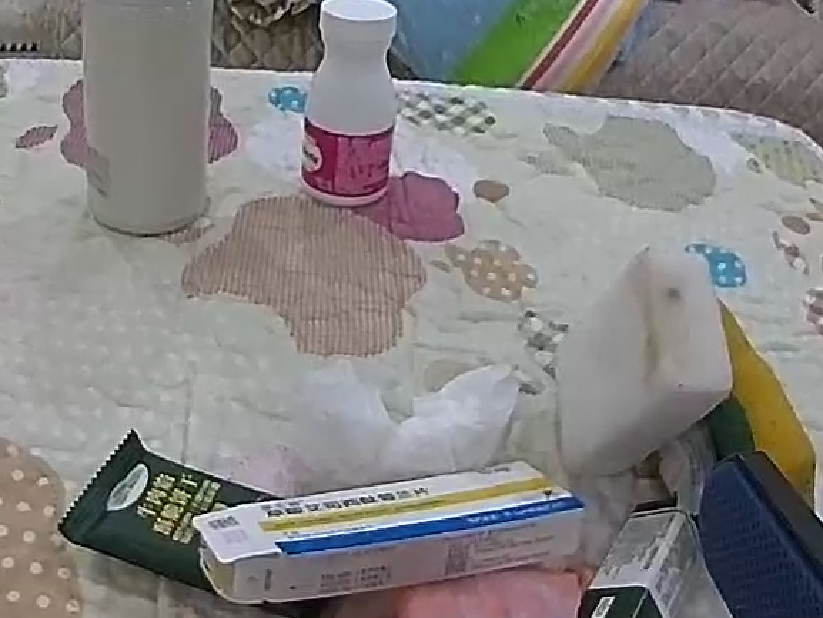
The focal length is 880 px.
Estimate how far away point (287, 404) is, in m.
0.357
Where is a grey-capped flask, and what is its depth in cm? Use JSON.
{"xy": [143, 74], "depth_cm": 39.7}
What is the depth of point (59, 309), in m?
0.392
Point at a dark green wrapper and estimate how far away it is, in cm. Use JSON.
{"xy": [150, 507], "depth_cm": 29.1}
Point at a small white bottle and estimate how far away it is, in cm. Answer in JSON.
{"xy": [351, 124], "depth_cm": 46.0}
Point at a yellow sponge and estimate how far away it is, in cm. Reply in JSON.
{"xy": [765, 414], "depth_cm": 28.0}
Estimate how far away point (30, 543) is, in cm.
28.6
